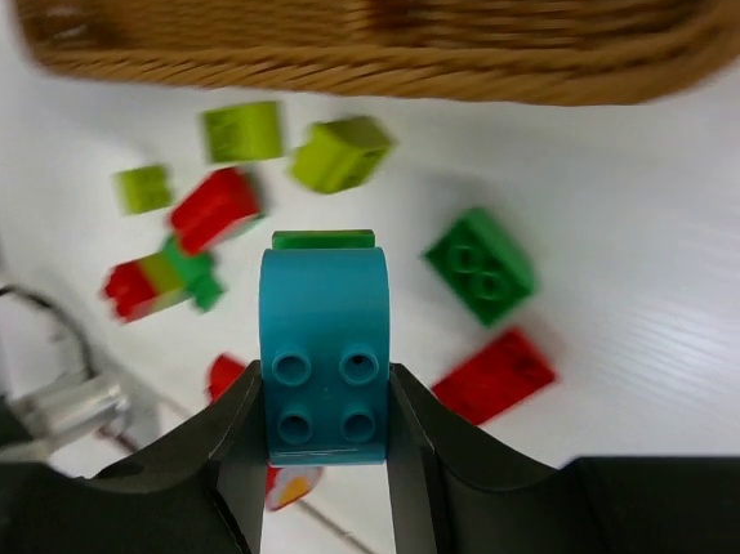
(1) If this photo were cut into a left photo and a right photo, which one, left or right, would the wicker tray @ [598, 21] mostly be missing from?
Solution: left
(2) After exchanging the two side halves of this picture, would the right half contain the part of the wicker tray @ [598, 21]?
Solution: no
